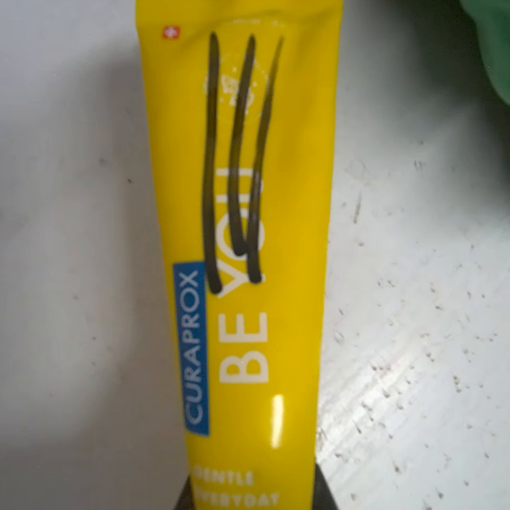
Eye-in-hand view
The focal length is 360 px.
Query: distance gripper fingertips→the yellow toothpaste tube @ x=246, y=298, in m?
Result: 0.05 metres
